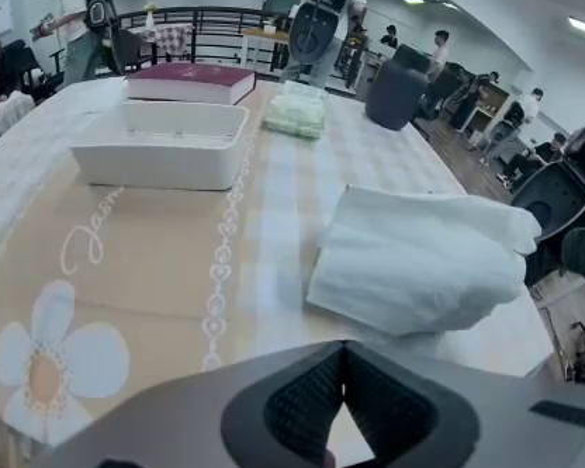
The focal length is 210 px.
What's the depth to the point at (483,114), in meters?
3.000 m

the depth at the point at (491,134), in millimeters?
2302 mm

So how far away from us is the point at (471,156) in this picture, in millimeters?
2763 mm

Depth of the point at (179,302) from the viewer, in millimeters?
175 mm

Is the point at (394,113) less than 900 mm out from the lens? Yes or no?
yes

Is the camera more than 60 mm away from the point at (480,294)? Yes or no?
yes

